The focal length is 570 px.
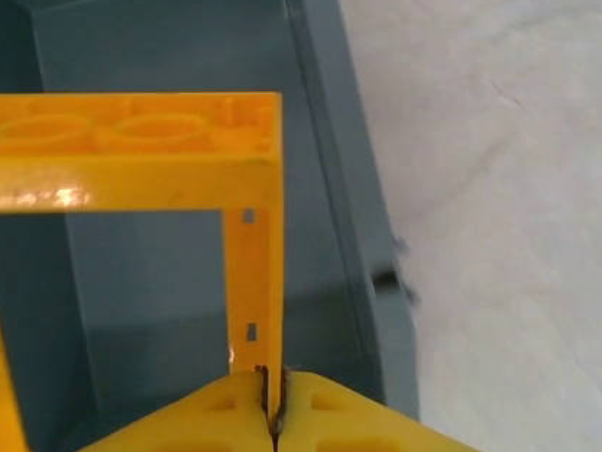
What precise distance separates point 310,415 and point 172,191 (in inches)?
1.42

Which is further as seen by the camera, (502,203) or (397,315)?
(502,203)

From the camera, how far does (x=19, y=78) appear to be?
0.819ft

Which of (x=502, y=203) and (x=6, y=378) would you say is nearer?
(x=6, y=378)

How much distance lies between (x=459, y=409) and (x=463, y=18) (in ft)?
0.593

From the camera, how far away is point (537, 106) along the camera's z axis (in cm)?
26.7

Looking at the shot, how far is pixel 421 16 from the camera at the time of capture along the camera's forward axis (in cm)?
27.0

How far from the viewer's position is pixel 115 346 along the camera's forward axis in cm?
26.7

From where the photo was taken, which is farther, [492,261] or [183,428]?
[492,261]

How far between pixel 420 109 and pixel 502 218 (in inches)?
2.46

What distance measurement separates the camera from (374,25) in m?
0.271

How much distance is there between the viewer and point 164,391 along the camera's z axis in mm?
266

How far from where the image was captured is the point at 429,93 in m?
0.269

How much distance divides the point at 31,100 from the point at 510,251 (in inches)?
9.07

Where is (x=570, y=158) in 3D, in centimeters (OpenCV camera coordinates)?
(12.3, -3.1, 26.5)

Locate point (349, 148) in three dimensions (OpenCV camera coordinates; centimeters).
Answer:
(1.3, -2.1, 15.4)

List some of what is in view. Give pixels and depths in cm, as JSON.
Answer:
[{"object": "grey bin", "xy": [157, 31], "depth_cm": 27.0}]

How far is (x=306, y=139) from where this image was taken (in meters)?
0.266
